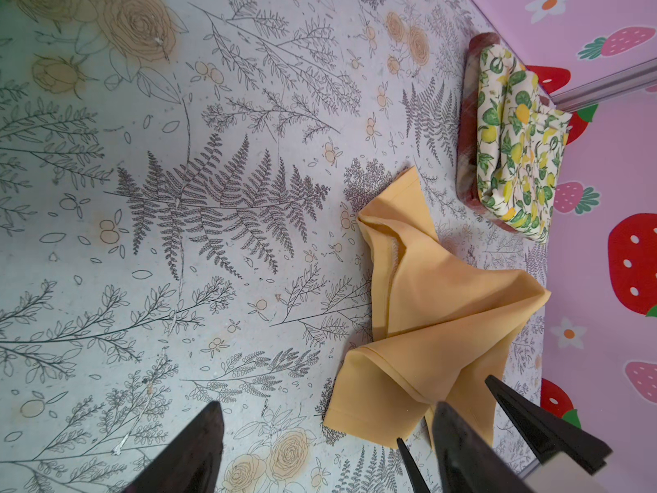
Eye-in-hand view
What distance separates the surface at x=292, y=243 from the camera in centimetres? It's 23.8 cm away.
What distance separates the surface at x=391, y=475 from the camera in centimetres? It's 30.5 cm away.
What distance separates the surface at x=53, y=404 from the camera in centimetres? It's 15.0 cm away.
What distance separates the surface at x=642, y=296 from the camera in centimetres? It's 51.2 cm away.
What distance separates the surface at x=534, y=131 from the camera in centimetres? It's 42.3 cm away.
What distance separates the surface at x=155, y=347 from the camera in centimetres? It's 17.9 cm away.
